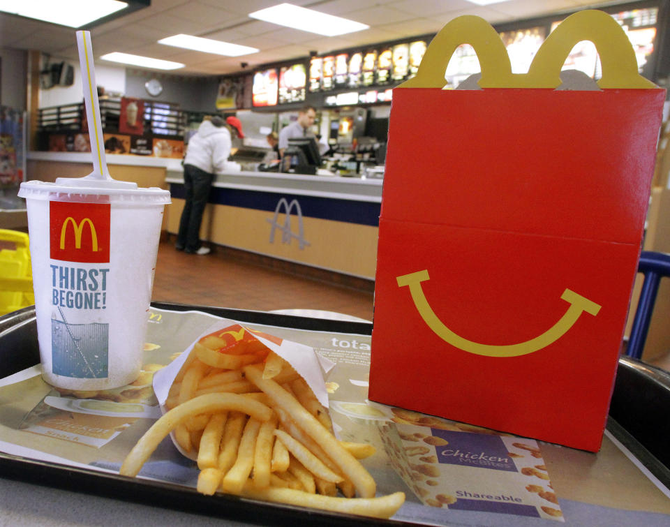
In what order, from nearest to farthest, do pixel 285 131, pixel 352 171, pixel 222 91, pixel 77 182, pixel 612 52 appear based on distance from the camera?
1. pixel 612 52
2. pixel 77 182
3. pixel 352 171
4. pixel 285 131
5. pixel 222 91

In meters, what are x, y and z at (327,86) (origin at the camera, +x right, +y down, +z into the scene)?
(-0.12, -2.93, 8.41)

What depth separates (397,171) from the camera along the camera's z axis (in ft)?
2.48

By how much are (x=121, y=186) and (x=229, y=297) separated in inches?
135

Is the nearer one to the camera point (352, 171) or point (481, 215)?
point (481, 215)

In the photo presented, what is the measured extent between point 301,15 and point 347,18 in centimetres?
61

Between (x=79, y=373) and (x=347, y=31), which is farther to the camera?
(x=347, y=31)

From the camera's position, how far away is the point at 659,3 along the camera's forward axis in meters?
5.09

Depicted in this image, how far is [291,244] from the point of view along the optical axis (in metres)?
5.42

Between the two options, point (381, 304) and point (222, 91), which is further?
point (222, 91)

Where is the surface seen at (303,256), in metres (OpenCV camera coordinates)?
(-0.32, -0.07, 5.30)

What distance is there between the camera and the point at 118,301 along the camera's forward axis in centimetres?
77

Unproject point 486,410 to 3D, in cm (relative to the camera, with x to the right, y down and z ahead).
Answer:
(22, 22, 74)

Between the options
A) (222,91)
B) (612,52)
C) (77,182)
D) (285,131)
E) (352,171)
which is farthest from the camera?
(222,91)

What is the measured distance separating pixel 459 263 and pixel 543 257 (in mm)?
112

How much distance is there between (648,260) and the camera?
1.25m

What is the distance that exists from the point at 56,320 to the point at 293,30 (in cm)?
740

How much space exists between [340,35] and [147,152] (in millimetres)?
3300

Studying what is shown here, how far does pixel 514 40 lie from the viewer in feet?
20.1

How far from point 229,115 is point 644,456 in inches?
469

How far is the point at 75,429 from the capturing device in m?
0.65

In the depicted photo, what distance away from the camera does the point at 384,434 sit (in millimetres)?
704

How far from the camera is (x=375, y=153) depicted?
7953 mm
